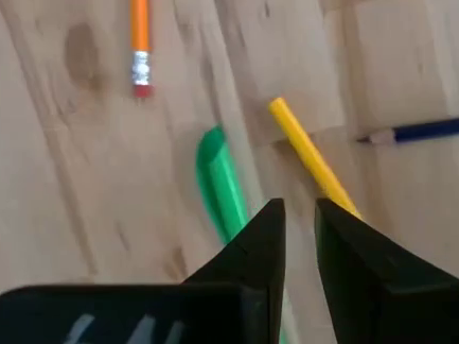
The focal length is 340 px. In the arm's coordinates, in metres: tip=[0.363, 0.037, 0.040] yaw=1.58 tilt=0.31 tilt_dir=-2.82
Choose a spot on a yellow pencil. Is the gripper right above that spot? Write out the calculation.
Yellow pencil: at (302, 143)
Where the gripper would land: (303, 187)
Offset right in the image ≈ -0.001 m
Offset up in the image ≈ 0.019 m
Image right, in the arm's axes = (cos(yaw), sin(yaw)) = (cos(1.58), sin(1.58)) = (-0.009, 1.000)
Image up, in the arm's axes = (-sin(yaw), cos(yaw)) = (-1.000, -0.009)
Move = offset right · image right + offset up · image up = -0.001 · (-0.009, 1.000) + 0.019 · (-1.000, -0.009) = (-0.019, -0.001) m
Goal = tip + move = (0.363, 0.037) + (-0.019, -0.001) = (0.344, 0.036) m
Length of the move = √((-0.019)² + (-0.001)²) = 0.019 m
Lined up (within 0.02 m)? 0.019 < 0.02, so yes
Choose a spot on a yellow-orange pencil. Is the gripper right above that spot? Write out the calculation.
Yellow-orange pencil: at (144, 78)
Where the gripper would land: (303, 187)
Offset right in the image ≈ -0.071 m
Offset up in the image ≈ 0.048 m
Image right, in the arm's axes = (cos(yaw), sin(yaw)) = (cos(1.58), sin(1.58)) = (-0.009, 1.000)
Image up, in the arm's axes = (-sin(yaw), cos(yaw)) = (-1.000, -0.009)
Move = offset right · image right + offset up · image up = -0.071 · (-0.009, 1.000) + 0.048 · (-1.000, -0.009) = (-0.047, -0.071) m
Goal = tip + move = (0.363, 0.037) + (-0.047, -0.071) = (0.316, -0.034) m
Length of the move = √((-0.047)² + (-0.071)²) = 0.085 m
Lined up (within 0.02 m)? 0.085 ≥ 0.02, so no
